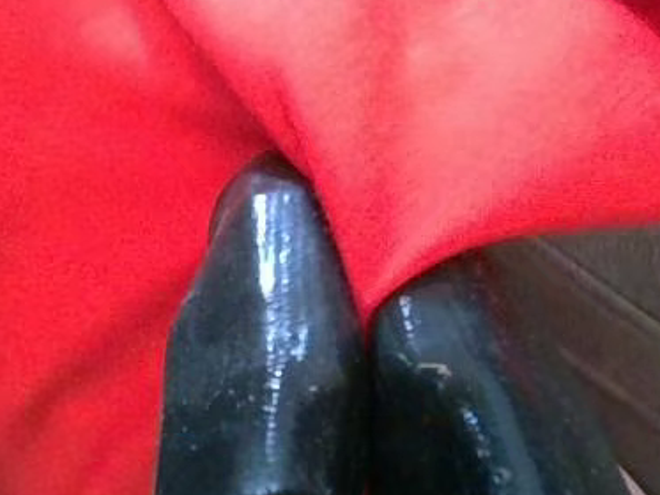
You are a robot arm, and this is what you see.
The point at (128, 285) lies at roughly 10.5 cm from the camera.
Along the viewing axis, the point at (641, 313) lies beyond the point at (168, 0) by 13.1 cm.
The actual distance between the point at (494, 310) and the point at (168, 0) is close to 6.8 cm.
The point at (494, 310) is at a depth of 5.9 cm.
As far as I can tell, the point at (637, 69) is 7.3 cm from the camera.
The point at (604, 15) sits 7.6 cm from the camera.
